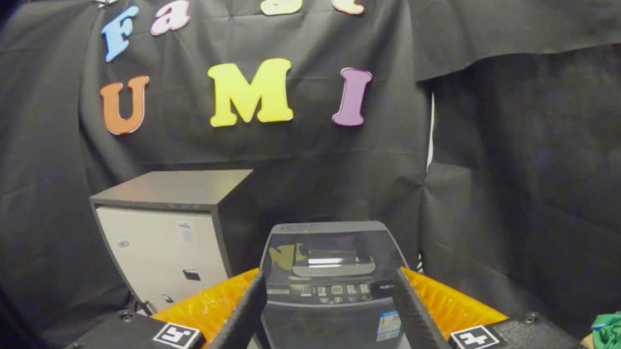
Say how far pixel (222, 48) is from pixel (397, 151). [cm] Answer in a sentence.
Measured in 3D, the distance from pixel (222, 48) to pixel (397, 151) is 91.2 centimeters.
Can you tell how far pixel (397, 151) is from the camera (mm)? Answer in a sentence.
Along the camera's viewing axis, pixel (397, 151) is 1038 millimeters out.
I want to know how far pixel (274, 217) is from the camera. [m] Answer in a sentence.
The z-distance from the camera to pixel (274, 217) is 1.116 meters.
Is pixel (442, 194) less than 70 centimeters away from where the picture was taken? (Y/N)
N
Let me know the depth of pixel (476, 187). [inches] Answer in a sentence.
Pixel (476, 187) lies at roughly 30.6 inches from the camera.
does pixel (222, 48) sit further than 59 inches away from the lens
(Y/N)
N
